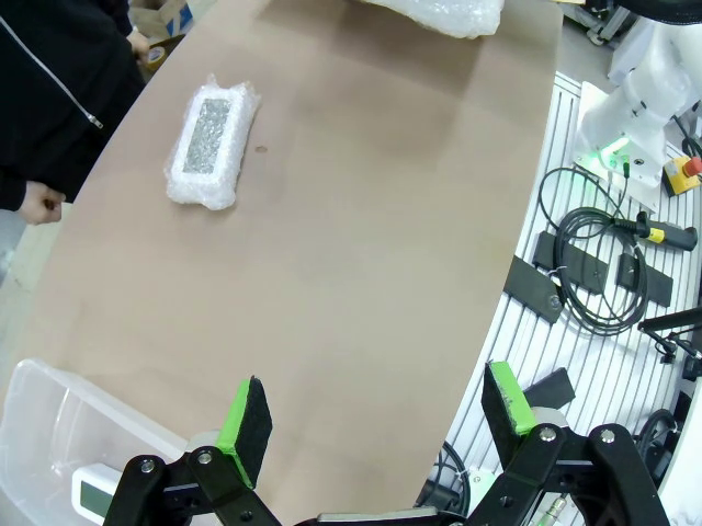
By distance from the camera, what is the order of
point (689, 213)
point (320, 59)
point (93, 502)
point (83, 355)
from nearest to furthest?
point (93, 502) < point (83, 355) < point (320, 59) < point (689, 213)

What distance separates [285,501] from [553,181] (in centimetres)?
68.5

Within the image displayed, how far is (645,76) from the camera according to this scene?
0.48 meters

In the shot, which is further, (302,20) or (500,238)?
(302,20)

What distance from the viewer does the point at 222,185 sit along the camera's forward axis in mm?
443

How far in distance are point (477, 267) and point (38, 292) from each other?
611mm

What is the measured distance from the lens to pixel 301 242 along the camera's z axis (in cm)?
47.7

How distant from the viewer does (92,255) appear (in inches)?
18.30

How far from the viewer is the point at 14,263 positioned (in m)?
1.24

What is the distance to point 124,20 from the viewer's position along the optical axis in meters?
0.57

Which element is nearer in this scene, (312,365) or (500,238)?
(312,365)

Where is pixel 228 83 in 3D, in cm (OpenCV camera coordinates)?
(-17.9, -27.0, 52.6)

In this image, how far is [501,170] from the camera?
1.662ft

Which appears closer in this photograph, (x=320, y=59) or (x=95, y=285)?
(x=95, y=285)

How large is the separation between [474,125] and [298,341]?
0.38 m

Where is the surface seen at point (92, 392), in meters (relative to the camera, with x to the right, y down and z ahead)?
(-0.288, 0.142, 0.363)

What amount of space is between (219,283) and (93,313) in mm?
187

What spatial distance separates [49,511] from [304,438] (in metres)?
0.36

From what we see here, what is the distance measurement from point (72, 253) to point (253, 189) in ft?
0.92

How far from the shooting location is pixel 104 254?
46.5 cm

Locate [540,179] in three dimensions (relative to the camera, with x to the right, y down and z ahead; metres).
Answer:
(0.352, -0.161, 0.665)

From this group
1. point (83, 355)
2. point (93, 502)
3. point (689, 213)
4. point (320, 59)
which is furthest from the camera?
point (689, 213)

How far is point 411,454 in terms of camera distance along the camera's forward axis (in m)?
0.43
